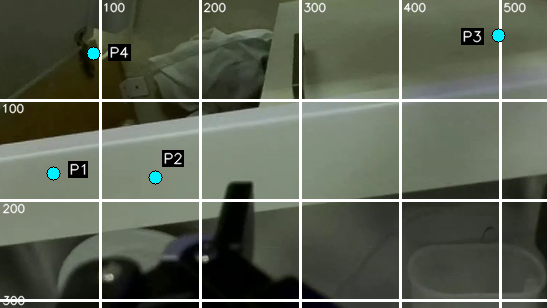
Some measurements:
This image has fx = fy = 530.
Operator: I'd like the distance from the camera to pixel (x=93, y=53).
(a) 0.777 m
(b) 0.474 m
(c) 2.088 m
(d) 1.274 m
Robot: d
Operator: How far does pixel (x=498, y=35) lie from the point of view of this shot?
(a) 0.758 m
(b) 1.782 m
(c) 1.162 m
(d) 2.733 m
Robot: a
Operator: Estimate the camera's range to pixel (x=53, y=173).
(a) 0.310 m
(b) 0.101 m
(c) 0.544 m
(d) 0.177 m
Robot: c
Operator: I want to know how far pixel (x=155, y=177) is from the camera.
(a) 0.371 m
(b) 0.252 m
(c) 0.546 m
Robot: c
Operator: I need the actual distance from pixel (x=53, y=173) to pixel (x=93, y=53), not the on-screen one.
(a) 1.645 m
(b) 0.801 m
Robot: b
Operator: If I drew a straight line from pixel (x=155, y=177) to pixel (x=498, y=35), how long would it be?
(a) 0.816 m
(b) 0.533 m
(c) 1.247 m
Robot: b
